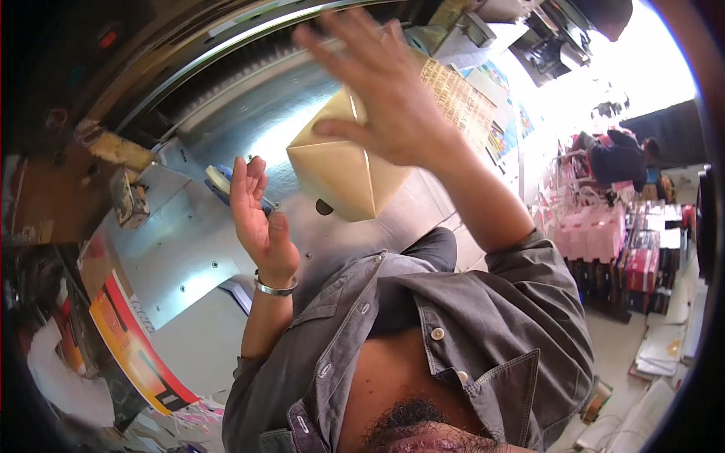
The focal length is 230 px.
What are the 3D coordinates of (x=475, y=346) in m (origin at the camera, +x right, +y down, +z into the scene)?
(0.100, 0.100, 0.160)

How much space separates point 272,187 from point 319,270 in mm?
237

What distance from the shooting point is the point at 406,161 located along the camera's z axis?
8.54 inches

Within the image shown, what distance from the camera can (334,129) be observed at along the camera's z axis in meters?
0.188

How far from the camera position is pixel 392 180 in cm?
33.0

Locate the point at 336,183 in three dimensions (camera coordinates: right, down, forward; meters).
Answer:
(-0.028, -0.062, 0.331)

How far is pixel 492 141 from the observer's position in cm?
57.2

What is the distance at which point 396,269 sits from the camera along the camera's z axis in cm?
34.7

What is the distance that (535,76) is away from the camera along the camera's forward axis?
1111mm

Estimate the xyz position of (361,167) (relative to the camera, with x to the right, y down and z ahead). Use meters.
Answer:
(0.007, -0.082, 0.318)

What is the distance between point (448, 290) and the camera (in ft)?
0.743

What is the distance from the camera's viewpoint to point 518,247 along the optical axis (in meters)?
0.249

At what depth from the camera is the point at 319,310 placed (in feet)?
0.881

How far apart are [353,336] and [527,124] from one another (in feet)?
2.813
